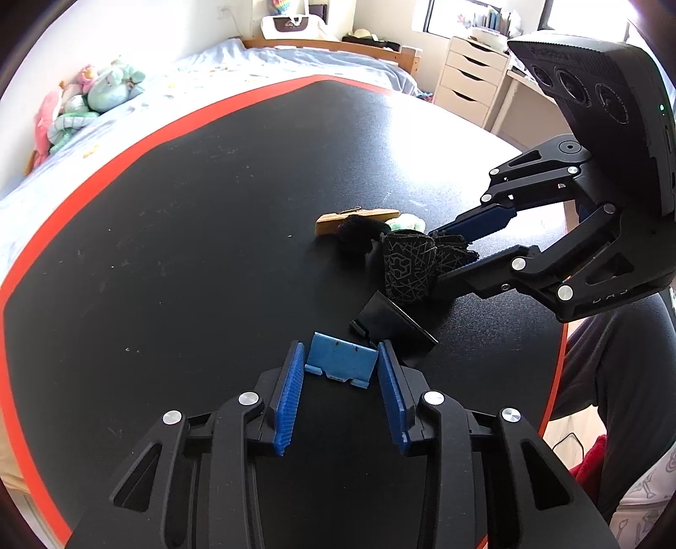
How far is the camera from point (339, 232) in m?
0.150

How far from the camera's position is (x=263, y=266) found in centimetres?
15.0

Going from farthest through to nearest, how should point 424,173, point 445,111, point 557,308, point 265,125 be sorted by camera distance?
point 445,111 → point 265,125 → point 424,173 → point 557,308

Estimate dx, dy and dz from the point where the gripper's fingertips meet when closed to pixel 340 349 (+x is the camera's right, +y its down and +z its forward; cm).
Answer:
(0.0, -0.5, -1.3)

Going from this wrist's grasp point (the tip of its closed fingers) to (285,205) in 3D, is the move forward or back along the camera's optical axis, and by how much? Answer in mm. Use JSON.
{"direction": "forward", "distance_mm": 49}

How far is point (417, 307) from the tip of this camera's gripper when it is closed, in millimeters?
52

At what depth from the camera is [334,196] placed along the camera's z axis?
7.43 inches

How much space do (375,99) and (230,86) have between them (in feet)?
1.615

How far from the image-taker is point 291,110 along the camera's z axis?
10.87 inches

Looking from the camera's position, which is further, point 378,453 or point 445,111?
point 445,111

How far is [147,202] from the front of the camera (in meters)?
0.171

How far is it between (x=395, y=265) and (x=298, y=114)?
10.30 inches

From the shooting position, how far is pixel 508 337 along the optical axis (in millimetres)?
141

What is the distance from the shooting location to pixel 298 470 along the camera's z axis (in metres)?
0.096

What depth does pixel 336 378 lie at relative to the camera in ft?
0.386

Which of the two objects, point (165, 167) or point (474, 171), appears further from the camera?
point (474, 171)

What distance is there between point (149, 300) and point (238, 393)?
0.273 feet

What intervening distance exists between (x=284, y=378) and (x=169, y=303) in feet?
0.312

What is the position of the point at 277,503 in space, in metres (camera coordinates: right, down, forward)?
(-0.029, 0.101, 0.085)

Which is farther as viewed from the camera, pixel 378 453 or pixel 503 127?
pixel 503 127

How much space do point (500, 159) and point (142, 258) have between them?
0.410 meters

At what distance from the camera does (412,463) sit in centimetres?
10.1

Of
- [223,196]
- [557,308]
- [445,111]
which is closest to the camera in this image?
[557,308]

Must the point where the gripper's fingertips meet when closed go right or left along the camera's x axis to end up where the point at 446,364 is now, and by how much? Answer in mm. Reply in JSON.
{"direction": "right", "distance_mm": 58}

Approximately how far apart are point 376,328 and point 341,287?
0.033 meters

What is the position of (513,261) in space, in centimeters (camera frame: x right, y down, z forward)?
(7.9, -1.1, 9.9)

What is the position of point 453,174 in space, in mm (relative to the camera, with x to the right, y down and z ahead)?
(114, -113, 230)
